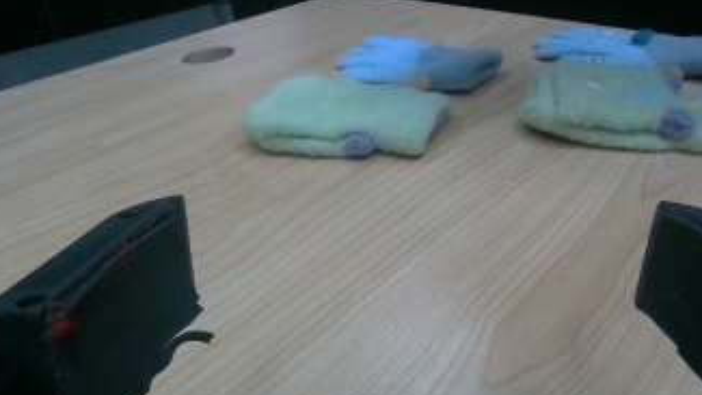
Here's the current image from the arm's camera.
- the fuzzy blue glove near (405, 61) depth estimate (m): 0.354
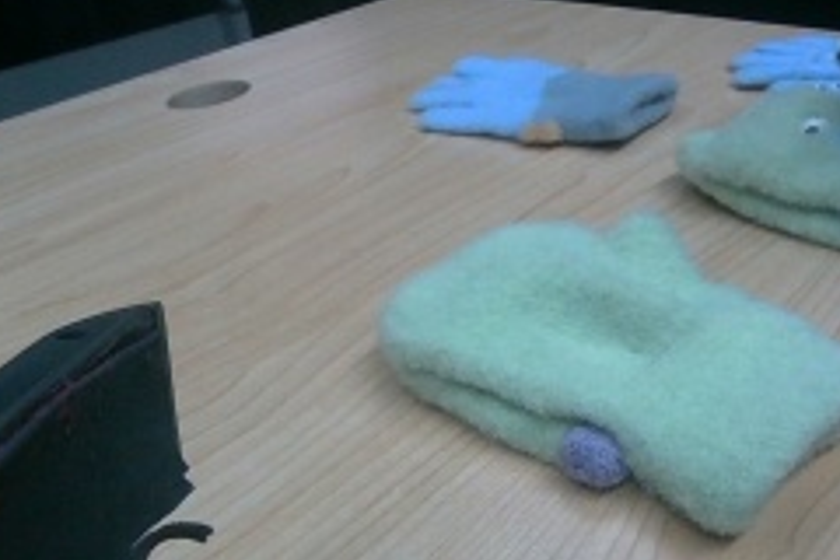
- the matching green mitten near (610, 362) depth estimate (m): 0.178
